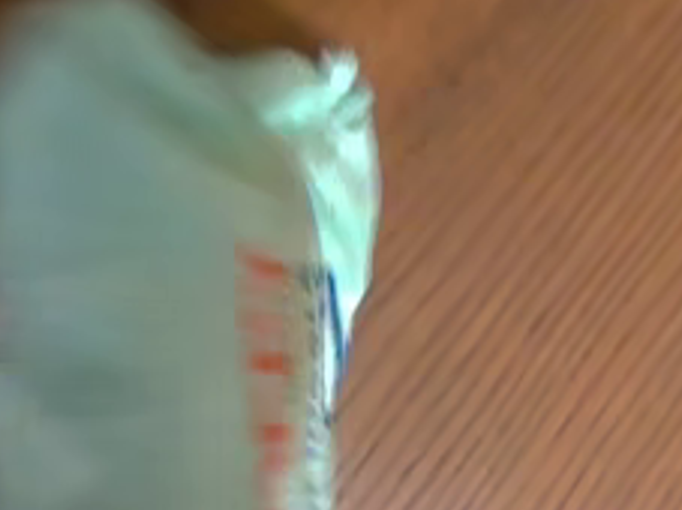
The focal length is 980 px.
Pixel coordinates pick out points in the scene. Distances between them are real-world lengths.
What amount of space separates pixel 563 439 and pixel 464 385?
24 mm

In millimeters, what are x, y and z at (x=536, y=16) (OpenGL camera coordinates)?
(33, 41, -161)

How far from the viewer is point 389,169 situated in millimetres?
154

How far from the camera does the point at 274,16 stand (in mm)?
143

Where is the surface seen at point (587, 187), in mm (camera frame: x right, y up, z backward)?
(44, 12, -171)

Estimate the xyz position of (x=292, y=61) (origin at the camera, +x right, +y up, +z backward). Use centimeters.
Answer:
(-0.7, 2.8, -14.3)

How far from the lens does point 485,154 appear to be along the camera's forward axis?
6.34 inches

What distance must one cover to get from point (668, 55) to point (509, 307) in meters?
0.06

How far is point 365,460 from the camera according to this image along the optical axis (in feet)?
0.52

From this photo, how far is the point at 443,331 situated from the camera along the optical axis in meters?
0.16

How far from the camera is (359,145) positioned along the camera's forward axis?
14.9cm

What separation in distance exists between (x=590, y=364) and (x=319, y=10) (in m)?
0.08

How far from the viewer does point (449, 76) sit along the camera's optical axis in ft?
0.51

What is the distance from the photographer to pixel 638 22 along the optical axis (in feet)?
0.56

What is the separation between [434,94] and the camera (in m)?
0.16
